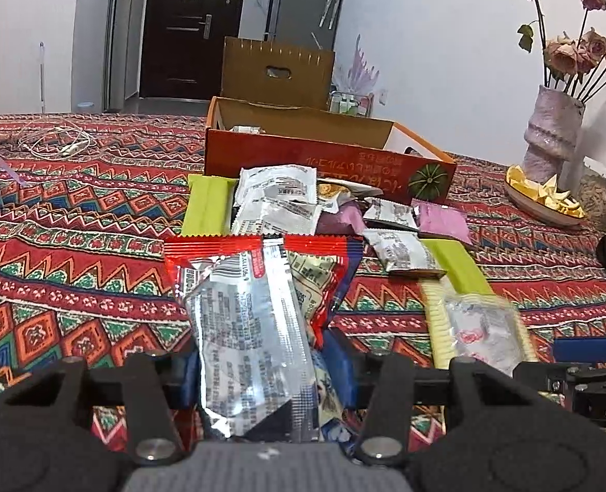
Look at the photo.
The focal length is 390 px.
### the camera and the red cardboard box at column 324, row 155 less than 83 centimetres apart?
yes

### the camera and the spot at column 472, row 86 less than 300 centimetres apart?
yes

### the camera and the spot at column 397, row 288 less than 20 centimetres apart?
no

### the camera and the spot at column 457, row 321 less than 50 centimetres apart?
yes

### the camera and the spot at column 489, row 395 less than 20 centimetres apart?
yes

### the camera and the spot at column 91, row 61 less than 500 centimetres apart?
yes

